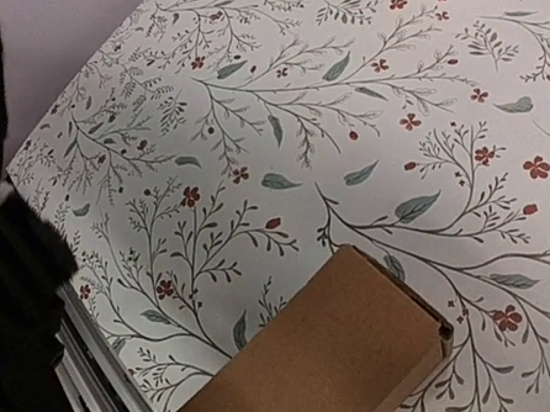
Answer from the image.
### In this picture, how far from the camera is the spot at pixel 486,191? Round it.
24 centimeters

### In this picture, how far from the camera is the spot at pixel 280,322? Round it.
15 centimeters

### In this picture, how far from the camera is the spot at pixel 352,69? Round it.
32 centimeters

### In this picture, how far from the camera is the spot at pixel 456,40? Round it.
30 centimeters

